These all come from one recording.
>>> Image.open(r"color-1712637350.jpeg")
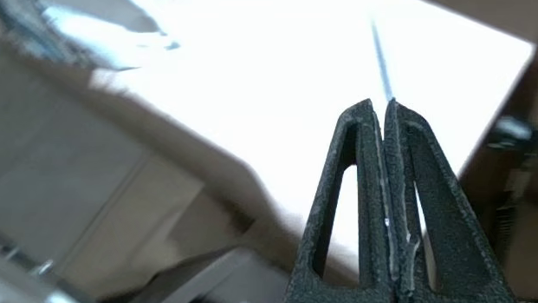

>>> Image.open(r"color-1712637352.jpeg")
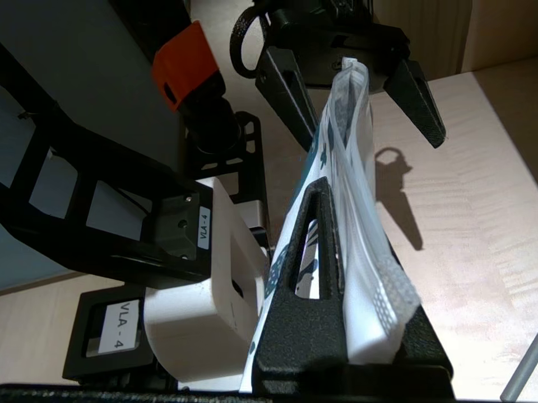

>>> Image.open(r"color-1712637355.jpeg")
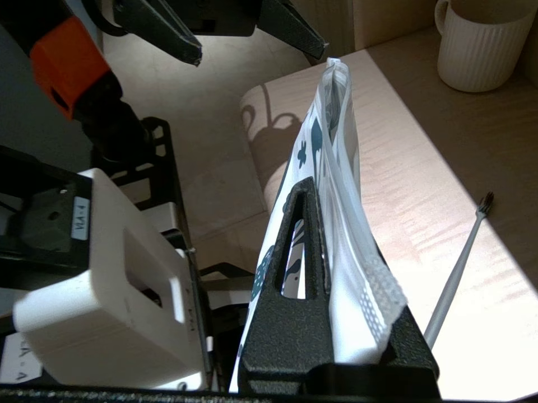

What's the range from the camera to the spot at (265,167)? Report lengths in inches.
18.1 inches
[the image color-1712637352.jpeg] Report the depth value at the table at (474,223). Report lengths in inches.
15.0 inches
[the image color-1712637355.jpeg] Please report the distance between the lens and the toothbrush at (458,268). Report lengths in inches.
12.9 inches
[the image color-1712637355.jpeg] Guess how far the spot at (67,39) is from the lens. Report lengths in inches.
19.5 inches
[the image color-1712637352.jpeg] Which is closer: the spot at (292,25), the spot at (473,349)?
the spot at (292,25)
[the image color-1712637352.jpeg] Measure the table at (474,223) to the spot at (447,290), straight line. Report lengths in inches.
3.3 inches
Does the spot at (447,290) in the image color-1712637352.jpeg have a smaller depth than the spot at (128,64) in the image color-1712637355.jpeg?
yes
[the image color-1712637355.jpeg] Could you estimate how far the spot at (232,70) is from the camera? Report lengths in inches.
70.9 inches
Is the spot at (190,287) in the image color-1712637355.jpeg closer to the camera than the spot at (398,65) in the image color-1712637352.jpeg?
no
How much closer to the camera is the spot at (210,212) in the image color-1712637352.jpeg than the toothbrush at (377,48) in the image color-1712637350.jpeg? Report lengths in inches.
3.9 inches
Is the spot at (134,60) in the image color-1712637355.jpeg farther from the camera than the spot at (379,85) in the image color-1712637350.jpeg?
yes
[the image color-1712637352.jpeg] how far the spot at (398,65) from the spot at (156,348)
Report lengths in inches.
12.9 inches
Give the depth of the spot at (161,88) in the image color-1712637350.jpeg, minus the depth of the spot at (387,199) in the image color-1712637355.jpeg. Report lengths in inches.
3.2 inches
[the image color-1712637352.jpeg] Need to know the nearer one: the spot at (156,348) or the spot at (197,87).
the spot at (156,348)
